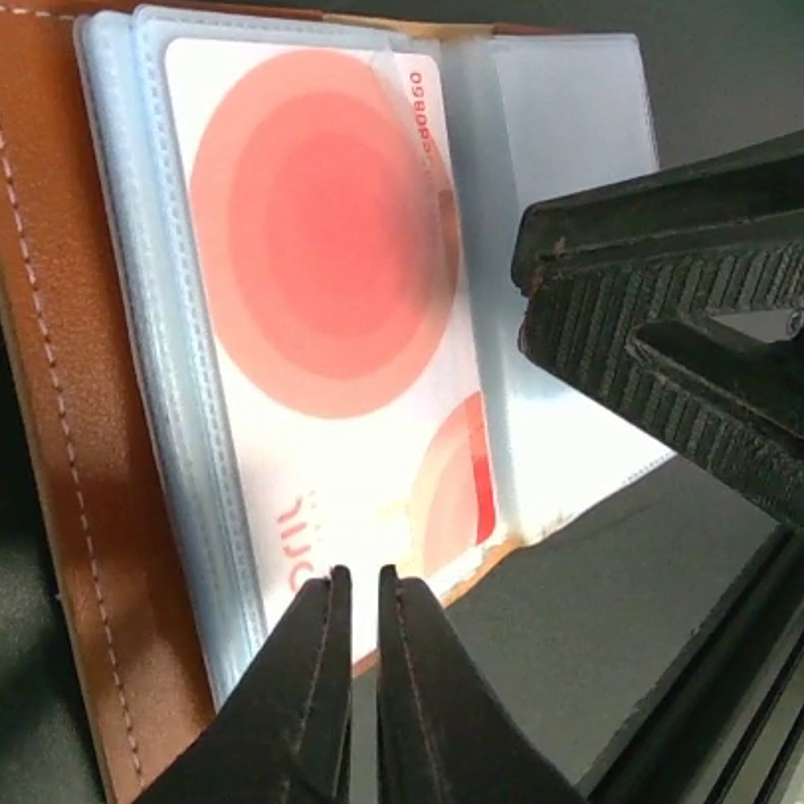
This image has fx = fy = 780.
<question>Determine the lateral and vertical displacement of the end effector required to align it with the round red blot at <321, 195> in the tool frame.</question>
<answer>7 millimetres left; 43 millimetres up</answer>
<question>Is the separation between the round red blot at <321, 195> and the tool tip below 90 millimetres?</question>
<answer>Yes</answer>
